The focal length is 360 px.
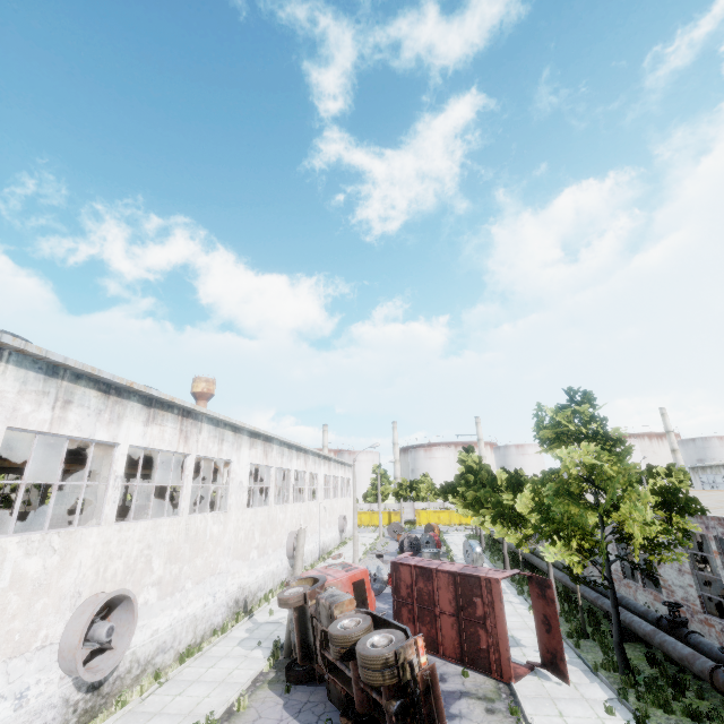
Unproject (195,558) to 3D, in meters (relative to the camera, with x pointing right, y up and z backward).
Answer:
(-7.45, -8.76, -16.16)

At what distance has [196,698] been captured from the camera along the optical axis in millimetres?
11828

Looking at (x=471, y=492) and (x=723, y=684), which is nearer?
(x=723, y=684)

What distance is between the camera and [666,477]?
69438mm

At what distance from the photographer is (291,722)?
10469 mm

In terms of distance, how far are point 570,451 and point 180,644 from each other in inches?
682

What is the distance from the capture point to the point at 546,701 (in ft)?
36.5

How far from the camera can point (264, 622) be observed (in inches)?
731

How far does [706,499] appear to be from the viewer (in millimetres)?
17969

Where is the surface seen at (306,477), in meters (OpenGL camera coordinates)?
(-5.11, -10.59, -33.06)

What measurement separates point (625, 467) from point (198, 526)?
58.5 feet

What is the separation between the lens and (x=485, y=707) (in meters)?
10.9

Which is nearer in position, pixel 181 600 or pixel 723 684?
pixel 723 684

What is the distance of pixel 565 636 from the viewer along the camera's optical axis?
15.5 m

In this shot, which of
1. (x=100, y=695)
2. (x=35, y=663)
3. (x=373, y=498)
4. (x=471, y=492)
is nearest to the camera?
(x=35, y=663)

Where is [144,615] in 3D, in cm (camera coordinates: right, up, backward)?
(-785, -915, -1305)

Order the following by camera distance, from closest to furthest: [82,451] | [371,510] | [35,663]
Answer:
[35,663] < [82,451] < [371,510]

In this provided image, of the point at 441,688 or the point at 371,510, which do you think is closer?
the point at 441,688

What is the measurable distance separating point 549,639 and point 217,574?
1461 cm

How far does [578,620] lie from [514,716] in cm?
848

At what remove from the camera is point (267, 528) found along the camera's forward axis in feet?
78.2

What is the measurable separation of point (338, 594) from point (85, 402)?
1024cm

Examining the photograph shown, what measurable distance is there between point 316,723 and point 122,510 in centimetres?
2922
